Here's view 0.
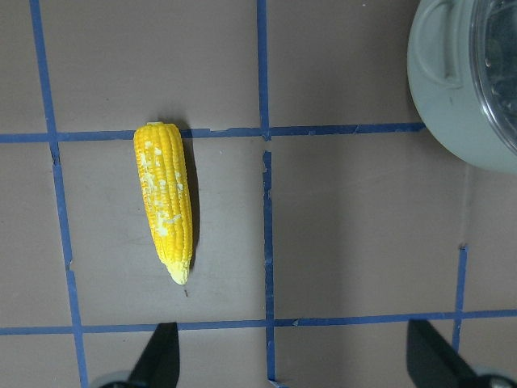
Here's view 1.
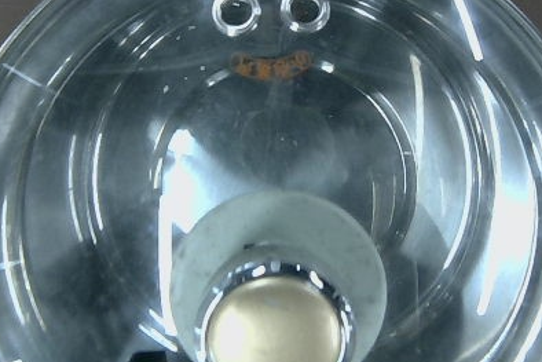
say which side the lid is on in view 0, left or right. right
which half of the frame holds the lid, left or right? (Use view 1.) left
